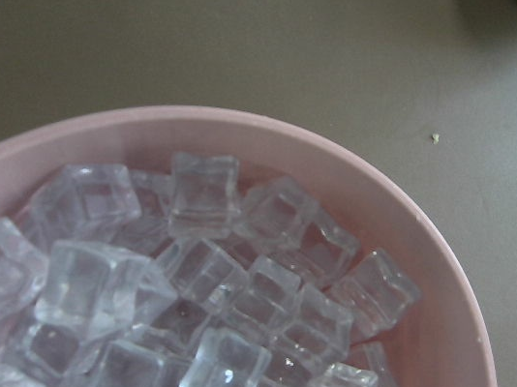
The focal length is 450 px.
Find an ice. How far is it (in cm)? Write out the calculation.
Location: (205, 210)
Endpoints: (203, 236), (207, 156)
Apparent span = √((207 - 203)² + (236 - 156)²) = 80 px
Physical span ≈ 2.9 cm
Depth = focal length · physical span / apparent span = 450 · 2.9 / 80 = 16.3 cm
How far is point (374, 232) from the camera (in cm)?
16.8
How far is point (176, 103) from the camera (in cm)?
21.7
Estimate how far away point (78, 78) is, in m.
0.203
